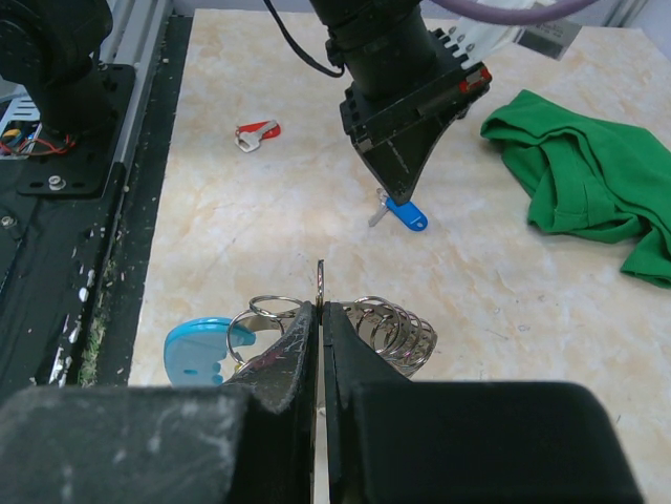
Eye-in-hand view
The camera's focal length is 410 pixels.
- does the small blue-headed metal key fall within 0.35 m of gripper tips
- yes
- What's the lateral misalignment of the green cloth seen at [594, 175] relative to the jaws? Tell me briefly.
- Estimate: 0.250 m to the right.
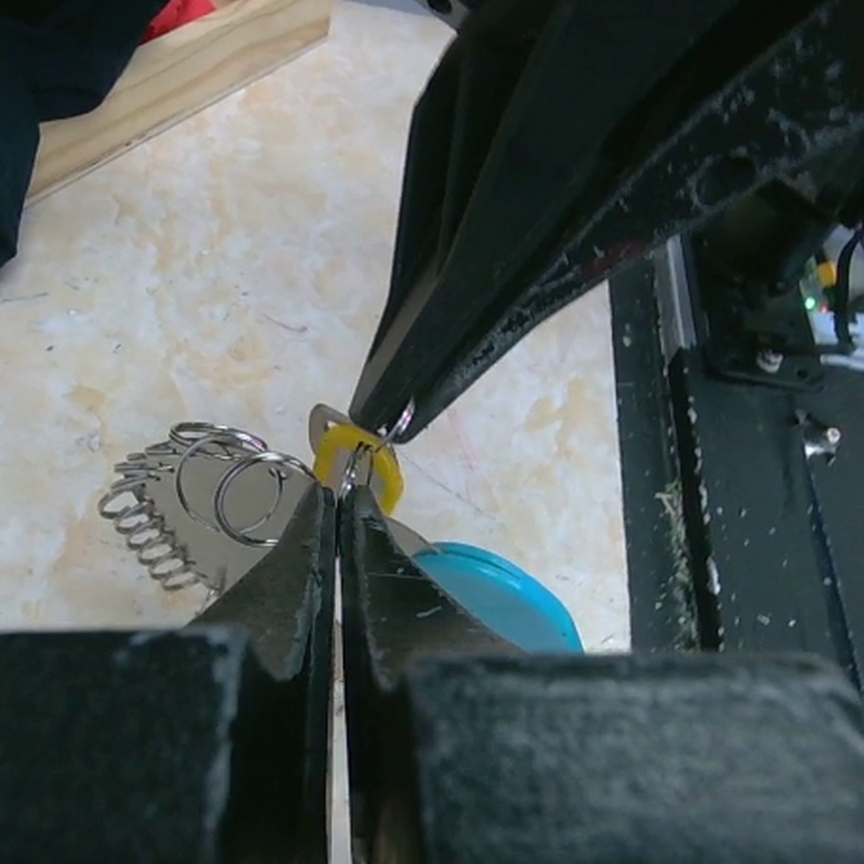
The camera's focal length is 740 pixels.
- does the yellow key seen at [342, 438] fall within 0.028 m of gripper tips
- yes
